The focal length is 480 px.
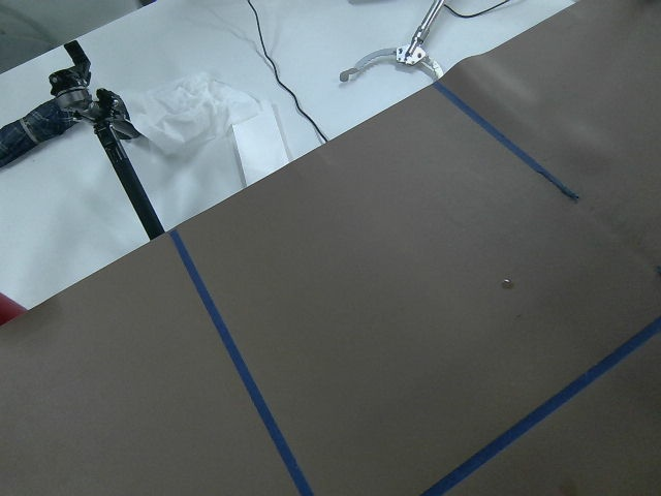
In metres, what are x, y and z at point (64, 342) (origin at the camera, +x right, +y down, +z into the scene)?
(-0.286, 0.099, 0.516)

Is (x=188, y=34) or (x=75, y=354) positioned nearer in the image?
(x=75, y=354)

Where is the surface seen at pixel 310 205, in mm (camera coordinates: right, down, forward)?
(-24, -54, 569)

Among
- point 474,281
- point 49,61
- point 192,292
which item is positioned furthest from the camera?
point 49,61

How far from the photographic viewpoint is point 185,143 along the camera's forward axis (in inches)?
30.20

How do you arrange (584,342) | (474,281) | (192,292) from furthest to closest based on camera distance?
(192,292), (474,281), (584,342)

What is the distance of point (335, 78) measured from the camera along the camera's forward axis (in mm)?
814

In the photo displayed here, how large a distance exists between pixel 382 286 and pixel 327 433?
156mm

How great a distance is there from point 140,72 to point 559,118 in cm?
71.4

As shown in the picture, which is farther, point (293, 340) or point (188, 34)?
point (188, 34)

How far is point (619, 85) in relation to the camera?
604mm

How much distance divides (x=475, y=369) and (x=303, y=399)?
164 millimetres

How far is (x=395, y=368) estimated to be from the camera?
458mm

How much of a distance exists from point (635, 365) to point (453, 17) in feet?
2.21

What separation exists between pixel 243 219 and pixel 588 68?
48.6 centimetres

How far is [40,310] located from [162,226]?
208 mm

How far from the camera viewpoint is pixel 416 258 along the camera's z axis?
51.5 cm

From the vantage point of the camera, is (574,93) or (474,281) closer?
(474,281)

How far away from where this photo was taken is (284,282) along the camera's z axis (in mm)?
521

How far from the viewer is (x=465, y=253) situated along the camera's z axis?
1.677ft

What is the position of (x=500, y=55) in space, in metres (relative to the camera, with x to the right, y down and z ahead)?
(0.232, -0.268, 0.657)

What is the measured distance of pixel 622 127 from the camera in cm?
57.0

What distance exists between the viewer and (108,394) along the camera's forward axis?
480mm
